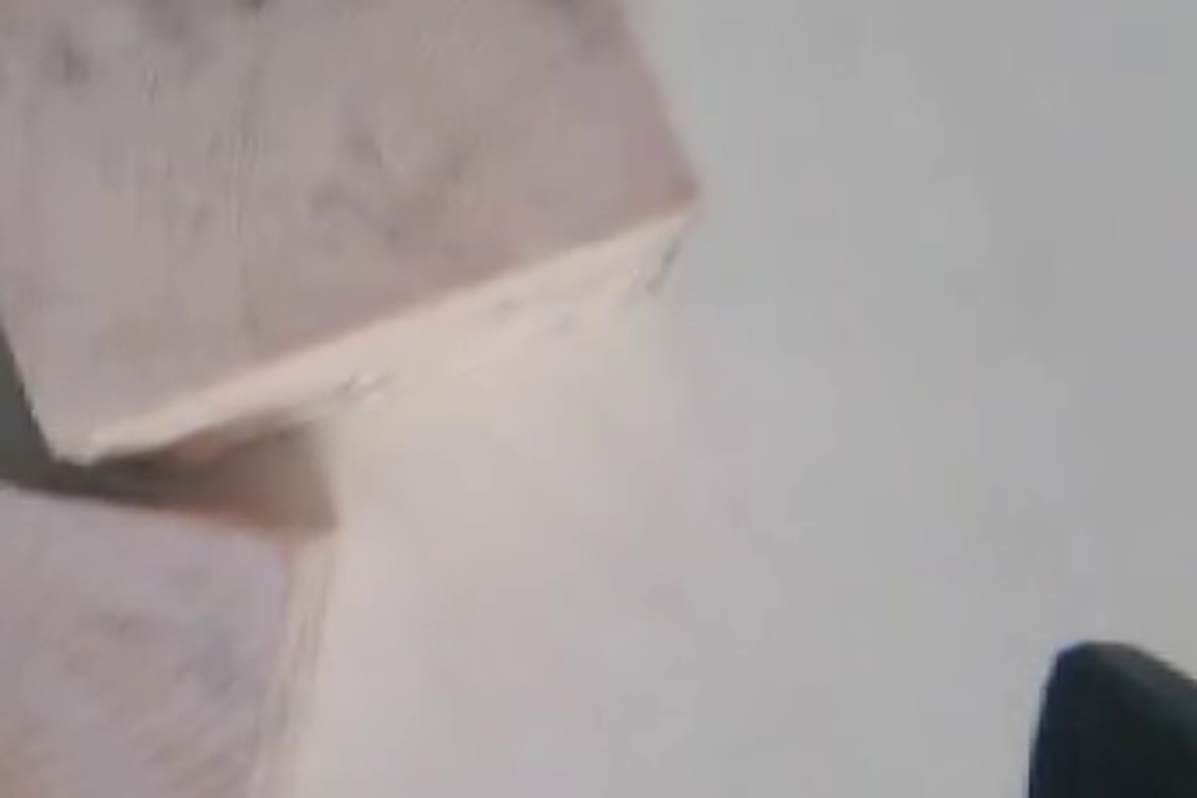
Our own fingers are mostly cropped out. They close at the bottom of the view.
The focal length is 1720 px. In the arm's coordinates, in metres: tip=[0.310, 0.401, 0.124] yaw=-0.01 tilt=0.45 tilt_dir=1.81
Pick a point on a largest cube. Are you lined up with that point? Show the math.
Largest cube: at (264, 40)
Spot straight below the gripper: (484, 591)
Offset right in the image ≈ -0.021 m
Offset up in the image ≈ 0.066 m
Image right, in the arm's axes = (cos(yaw), sin(yaw)) = (cos(-0.01), sin(-0.01)) = (1.000, -0.010)
Image up, in the arm's axes = (-sin(yaw), cos(yaw)) = (0.010, 1.000)
Move = offset right × image right + offset up × image up = -0.021 × (1.000, -0.010) + 0.066 × (0.010, 1.000) = (-0.020, 0.066) m
New position = tip + move = (0.310, 0.401) + (-0.020, 0.066) = (0.290, 0.467) m
Length of the move = √((-0.020)² + 0.066²) = 0.069 m
Lined up (within 0.02 m)? 0.069 ≥ 0.02, so no
